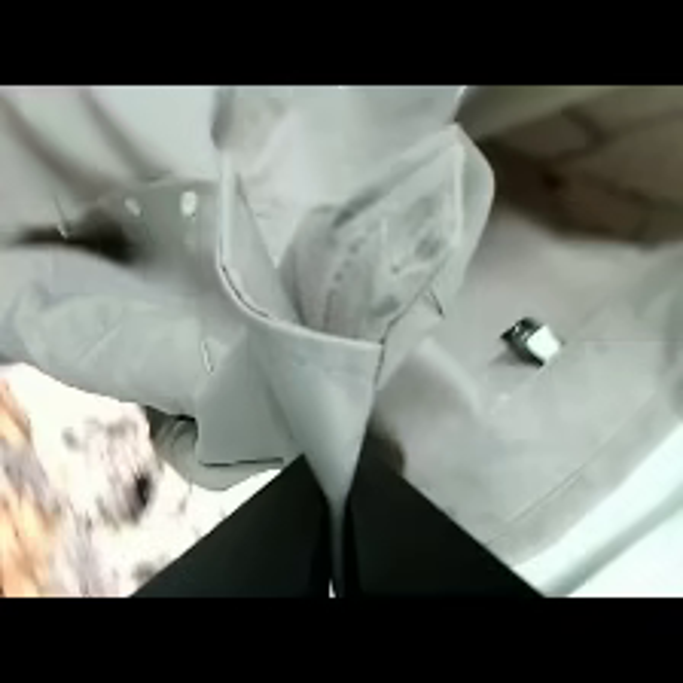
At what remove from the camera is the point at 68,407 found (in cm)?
51.3

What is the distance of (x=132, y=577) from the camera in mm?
525

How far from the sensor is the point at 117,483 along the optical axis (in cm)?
52.1

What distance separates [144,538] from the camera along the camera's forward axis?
528 millimetres

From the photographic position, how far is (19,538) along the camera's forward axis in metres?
0.518

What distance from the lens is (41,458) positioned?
510 mm

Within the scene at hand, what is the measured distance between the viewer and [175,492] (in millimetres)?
529

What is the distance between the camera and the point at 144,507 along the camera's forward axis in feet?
1.728

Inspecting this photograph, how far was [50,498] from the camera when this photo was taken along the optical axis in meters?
0.523
